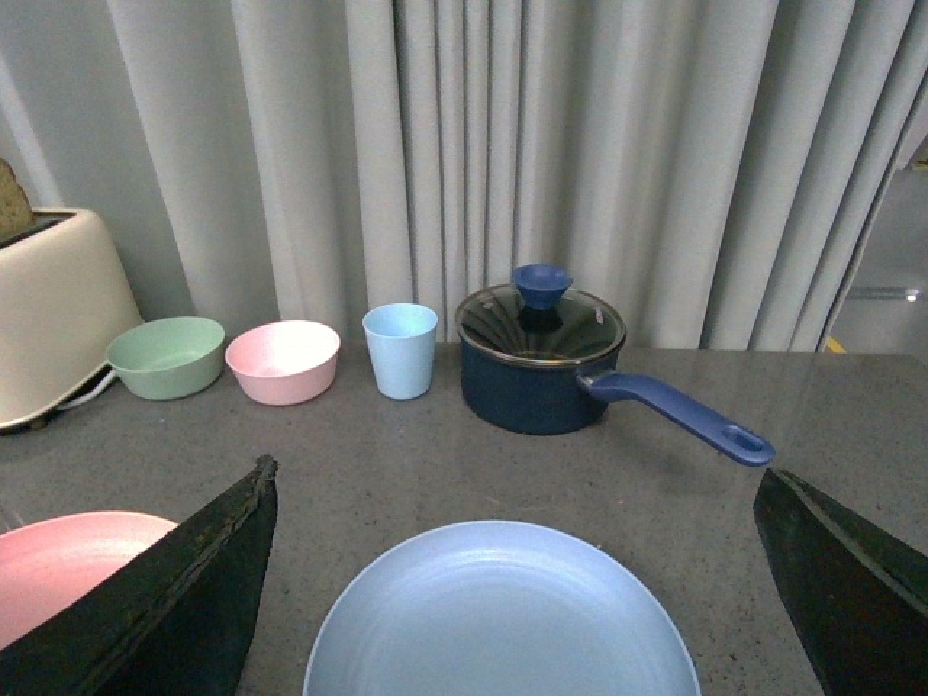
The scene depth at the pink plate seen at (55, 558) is 0.39 m.
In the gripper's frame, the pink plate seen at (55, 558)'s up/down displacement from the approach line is 0.25 m down.
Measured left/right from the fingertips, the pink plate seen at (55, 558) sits 0.29 m to the left.
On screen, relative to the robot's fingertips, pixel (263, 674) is lower.
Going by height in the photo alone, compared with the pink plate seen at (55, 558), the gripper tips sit higher.
